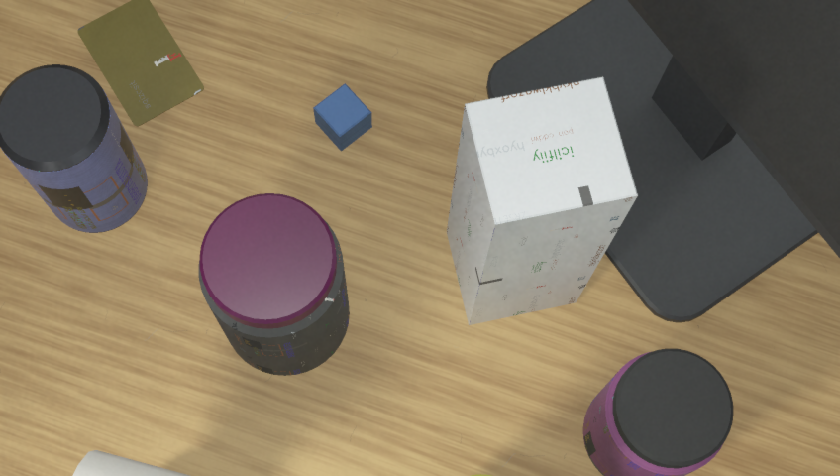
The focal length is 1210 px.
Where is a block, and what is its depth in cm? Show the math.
Pixel: (343, 117)
Opposite edges: (327, 97), (359, 137)
Apparent size = √((359 − 327)² + (137 − 97)²) = 51 px
Physical size ≈ 3.4 cm
Depth = focal length × physical size / apparent size = 1210 × 3.4 / 51 = 80.7 cm
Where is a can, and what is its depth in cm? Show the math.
Pixel: (71, 148)
Opposite edges: (29, 184), (115, 113)
Apparent size = √((115 − 29)² + (184 − 113)²) = 112 px
Physical size ≈ 6.6 cm
Depth = focal length × physical size / apparent size = 1210 × 6.6 / 112 = 71.3 cm
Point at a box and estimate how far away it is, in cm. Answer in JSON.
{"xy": [536, 197], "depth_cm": 58.9}
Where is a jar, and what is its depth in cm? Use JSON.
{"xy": [659, 416], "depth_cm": 65.9}
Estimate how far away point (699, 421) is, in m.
0.659
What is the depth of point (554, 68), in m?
0.829
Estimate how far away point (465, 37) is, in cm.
84.6
